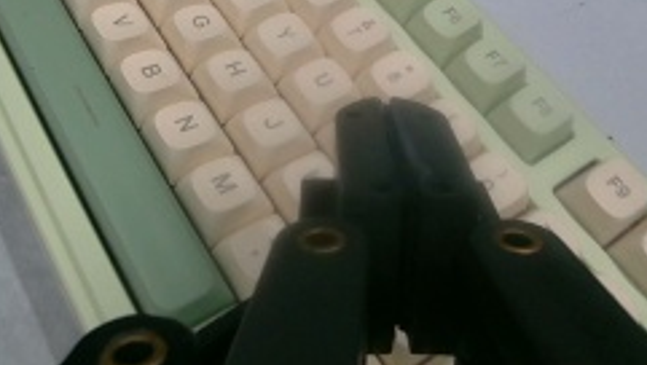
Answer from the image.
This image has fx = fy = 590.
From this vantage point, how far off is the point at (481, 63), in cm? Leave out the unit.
16.1
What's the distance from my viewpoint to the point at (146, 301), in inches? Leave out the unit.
4.9
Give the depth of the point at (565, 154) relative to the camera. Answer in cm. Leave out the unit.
16.0
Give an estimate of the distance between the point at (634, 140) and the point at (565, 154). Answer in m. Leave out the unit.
0.069
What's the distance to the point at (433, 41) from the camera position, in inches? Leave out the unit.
6.6
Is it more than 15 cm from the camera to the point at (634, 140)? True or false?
True.
